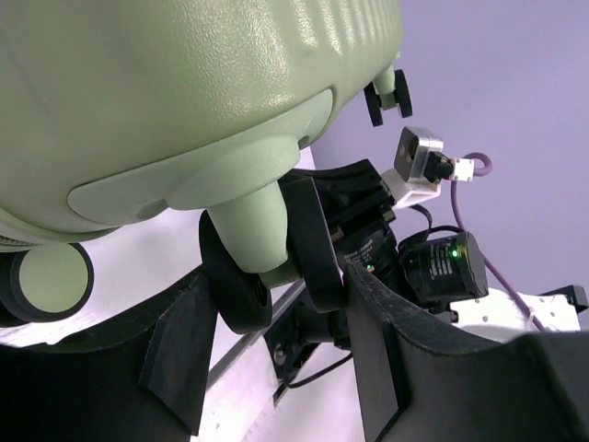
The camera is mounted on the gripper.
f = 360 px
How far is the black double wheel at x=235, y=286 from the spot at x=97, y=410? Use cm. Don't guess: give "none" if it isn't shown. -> Around 7.1 centimeters.
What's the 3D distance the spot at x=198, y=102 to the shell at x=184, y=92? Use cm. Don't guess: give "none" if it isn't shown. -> Around 0.4 centimeters.
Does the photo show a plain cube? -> No.
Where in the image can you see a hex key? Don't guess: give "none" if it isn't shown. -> none
